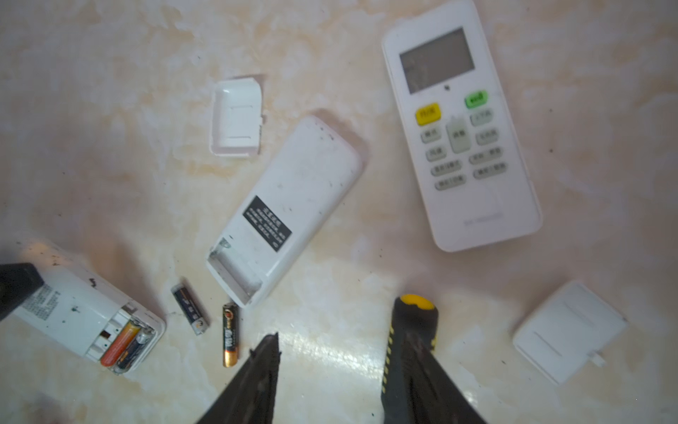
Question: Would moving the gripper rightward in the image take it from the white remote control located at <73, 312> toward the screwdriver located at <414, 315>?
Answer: yes

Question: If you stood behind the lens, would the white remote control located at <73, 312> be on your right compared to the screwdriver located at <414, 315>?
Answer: no

